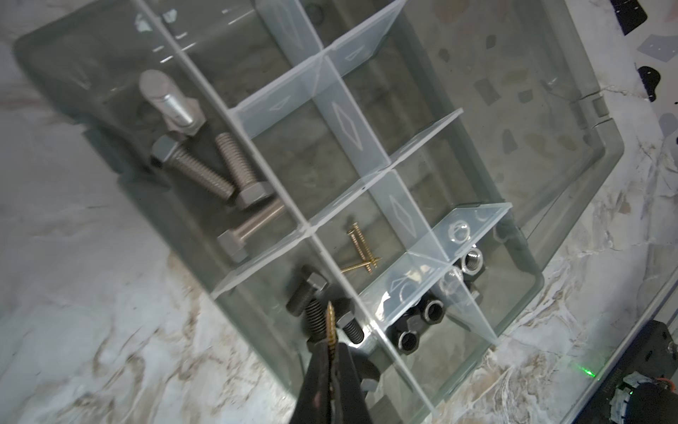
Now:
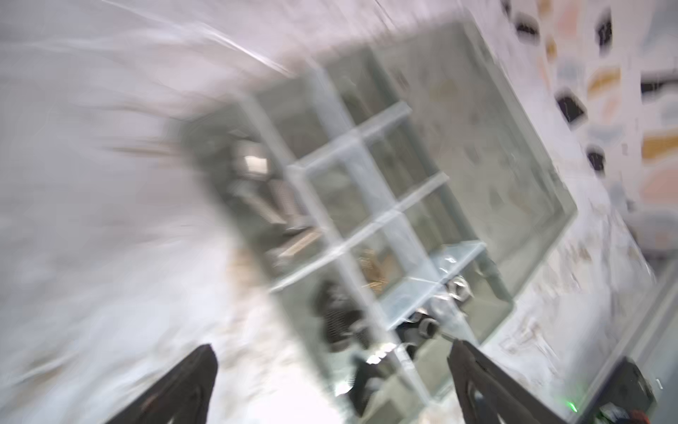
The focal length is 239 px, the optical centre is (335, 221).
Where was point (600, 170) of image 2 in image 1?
[650, 96]
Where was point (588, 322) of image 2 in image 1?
[619, 285]
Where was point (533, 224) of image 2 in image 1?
[566, 173]
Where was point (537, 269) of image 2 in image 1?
[570, 231]
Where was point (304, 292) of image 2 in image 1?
[275, 280]
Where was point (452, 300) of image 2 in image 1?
[462, 275]
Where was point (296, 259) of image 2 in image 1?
[256, 242]
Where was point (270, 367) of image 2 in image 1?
[239, 373]
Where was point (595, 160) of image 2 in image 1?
[646, 83]
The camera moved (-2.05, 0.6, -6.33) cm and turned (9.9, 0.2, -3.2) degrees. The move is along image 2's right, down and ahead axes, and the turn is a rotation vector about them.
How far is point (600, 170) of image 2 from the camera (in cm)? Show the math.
Same point in image 1: (650, 96)
Lens distortion: small, but non-square pixels can throw off triangulation
Depth by eye ~ 42.4 cm
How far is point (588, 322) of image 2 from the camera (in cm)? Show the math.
Same point in image 1: (619, 285)
Lens distortion: small, but non-square pixels can throw off triangulation
Depth by eye ~ 33.2 cm
